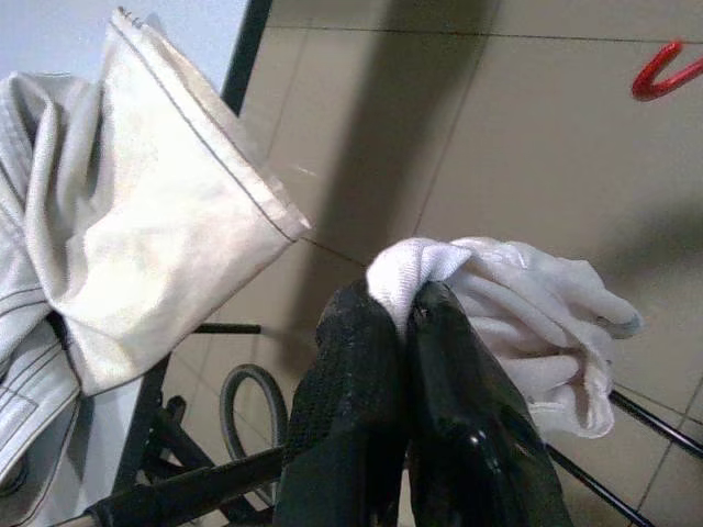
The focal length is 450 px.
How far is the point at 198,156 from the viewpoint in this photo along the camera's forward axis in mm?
247

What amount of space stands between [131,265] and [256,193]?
0.094m

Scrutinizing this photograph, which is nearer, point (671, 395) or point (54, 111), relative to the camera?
point (54, 111)

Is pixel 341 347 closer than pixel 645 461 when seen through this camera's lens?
Yes

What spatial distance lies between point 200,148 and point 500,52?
2.743 feet

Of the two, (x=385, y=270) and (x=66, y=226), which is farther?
(x=66, y=226)

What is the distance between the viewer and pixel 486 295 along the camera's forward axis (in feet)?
0.345

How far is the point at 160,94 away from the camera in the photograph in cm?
27.2

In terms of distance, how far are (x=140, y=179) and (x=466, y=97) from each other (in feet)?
2.631

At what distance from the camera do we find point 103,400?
310mm

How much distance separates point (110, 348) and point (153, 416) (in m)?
0.057

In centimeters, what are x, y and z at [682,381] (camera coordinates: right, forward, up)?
(49.3, 66.5, -16.3)

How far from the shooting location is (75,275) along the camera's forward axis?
284 millimetres

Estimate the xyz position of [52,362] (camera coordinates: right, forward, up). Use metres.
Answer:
(-0.203, 0.301, -0.061)

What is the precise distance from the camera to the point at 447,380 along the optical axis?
6.2 centimetres

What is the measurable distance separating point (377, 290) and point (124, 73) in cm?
30.6

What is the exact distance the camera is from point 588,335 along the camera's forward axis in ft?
0.373

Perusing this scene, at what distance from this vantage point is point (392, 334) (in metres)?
0.072

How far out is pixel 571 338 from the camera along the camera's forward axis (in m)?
0.113

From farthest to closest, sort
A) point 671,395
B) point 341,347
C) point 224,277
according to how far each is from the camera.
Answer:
point 671,395
point 224,277
point 341,347

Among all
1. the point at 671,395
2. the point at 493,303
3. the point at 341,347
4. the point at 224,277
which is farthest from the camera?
the point at 671,395

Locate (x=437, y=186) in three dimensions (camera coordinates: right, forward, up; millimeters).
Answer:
(178, 943, 181)
